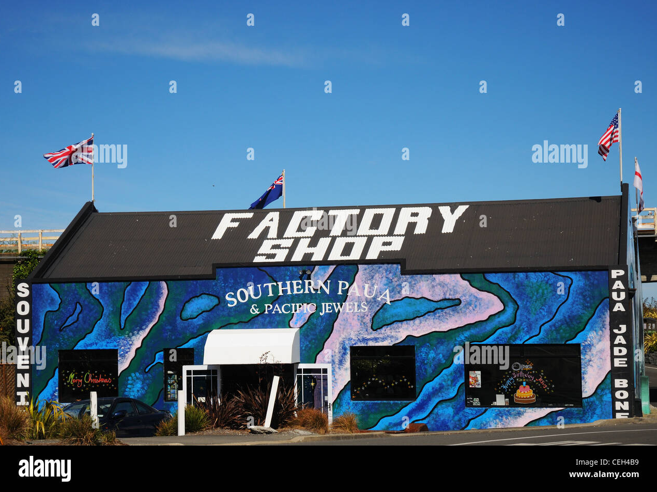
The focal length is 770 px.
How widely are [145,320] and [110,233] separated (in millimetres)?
4689

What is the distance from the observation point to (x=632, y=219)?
26700mm

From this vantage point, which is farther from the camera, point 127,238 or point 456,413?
point 127,238

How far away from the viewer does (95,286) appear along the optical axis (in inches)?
957

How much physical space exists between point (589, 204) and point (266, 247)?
10672 mm

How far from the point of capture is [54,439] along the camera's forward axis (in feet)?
49.7

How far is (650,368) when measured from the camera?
44900mm

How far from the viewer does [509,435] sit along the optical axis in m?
17.6

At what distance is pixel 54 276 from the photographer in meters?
24.7

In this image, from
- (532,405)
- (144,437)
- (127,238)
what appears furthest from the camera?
(127,238)

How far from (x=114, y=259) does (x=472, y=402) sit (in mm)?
12412

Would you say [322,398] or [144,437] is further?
[322,398]

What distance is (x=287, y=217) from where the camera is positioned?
2702 cm

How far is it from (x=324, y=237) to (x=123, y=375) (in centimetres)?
773

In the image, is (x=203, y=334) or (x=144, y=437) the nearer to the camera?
(x=144, y=437)

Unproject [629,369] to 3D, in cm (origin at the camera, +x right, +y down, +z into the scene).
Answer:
(834, 342, 2131)

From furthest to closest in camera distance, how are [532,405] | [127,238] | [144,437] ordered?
[127,238], [532,405], [144,437]

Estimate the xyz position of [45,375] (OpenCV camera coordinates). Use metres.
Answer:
(-8.84, 4.04, 24.05)

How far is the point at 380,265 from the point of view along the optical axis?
917 inches

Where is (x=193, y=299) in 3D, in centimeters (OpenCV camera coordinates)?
(-420, 167, 2392)

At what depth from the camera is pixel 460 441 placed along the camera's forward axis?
16.3 meters

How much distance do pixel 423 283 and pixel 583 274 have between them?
4.60m

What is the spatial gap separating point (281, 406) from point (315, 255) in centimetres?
528
